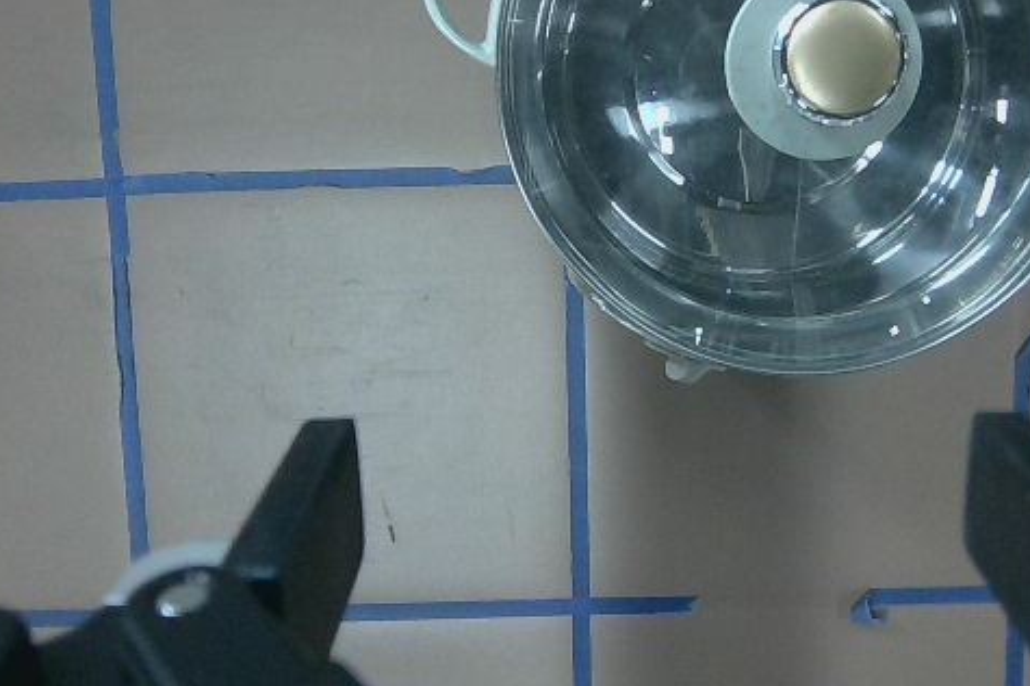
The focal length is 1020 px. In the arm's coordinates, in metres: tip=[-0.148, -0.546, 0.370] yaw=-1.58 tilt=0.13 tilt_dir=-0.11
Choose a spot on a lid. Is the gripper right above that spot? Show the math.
Lid: at (636, 116)
Going straight down, the gripper lands at: (623, 246)
Error right in the image ≈ 0.009 m
Error up in the image ≈ 0.053 m
Image right, in the arm's axes = (cos(yaw), sin(yaw)) = (cos(-1.58), sin(-1.58)) = (-0.009, -1.000)
Image up, in the arm's axes = (-sin(yaw), cos(yaw)) = (1.000, -0.009)
Move = error right × image right + error up × image up = 0.009 × (-0.009, -1.000) + 0.053 × (1.000, -0.009) = (0.053, -0.009) m
Target = tip + move = (-0.148, -0.546) + (0.053, -0.009) = (-0.095, -0.555) m
Length of the move = √(0.053² + (-0.009)²) = 0.054 m
Lined up (within 0.02 m)? 0.054 ≥ 0.02, so no
